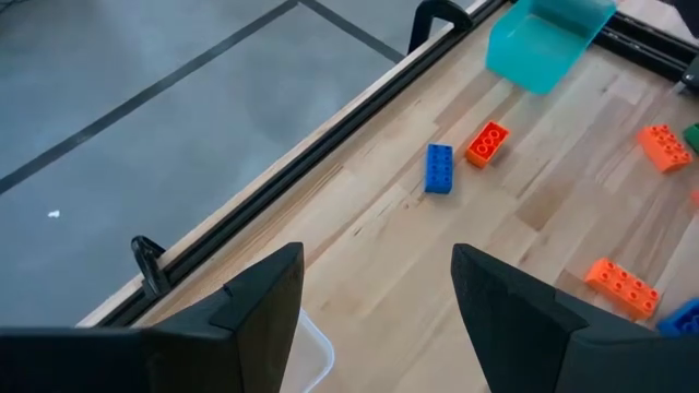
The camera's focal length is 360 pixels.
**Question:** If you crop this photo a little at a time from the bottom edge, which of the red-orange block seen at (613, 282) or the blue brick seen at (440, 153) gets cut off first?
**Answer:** the red-orange block

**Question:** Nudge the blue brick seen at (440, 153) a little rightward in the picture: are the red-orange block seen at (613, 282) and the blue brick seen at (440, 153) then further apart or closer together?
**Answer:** closer together

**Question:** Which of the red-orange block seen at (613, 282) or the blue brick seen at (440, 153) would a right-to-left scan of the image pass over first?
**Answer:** the red-orange block

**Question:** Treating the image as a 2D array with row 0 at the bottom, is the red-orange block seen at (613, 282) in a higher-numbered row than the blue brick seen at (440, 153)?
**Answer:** no

